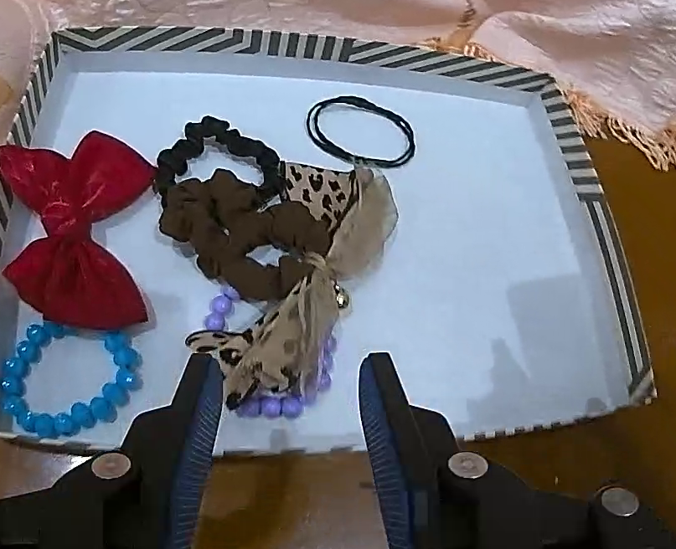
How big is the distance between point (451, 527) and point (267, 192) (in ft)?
0.689

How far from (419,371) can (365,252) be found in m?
0.065

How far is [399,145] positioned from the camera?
305mm

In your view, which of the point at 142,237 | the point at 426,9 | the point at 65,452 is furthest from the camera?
the point at 426,9

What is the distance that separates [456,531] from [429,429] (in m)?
0.024

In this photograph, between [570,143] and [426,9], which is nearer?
[570,143]

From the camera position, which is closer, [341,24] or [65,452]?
[65,452]

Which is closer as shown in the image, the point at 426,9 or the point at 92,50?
the point at 92,50

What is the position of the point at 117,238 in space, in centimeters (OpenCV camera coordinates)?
(-11.0, -1.7, 24.1)

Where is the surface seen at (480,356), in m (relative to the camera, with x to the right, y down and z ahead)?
(0.075, 0.044, 0.260)

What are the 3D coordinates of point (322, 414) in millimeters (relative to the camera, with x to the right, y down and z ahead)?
(-6, 65, 231)

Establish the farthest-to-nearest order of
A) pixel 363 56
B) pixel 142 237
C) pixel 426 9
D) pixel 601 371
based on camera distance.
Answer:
pixel 426 9
pixel 363 56
pixel 601 371
pixel 142 237

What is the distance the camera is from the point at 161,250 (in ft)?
0.801

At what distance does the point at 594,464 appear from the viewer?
0.250m

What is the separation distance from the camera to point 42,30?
248mm

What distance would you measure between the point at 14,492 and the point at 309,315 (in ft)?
0.523

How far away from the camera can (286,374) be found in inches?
8.04

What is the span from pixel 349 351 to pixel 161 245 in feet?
0.350

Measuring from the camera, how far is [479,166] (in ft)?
1.028

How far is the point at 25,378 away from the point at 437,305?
0.208 meters

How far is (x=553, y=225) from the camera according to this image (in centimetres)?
30.9

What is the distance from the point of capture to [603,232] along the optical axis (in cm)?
28.1

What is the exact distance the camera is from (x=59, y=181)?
0.720 feet
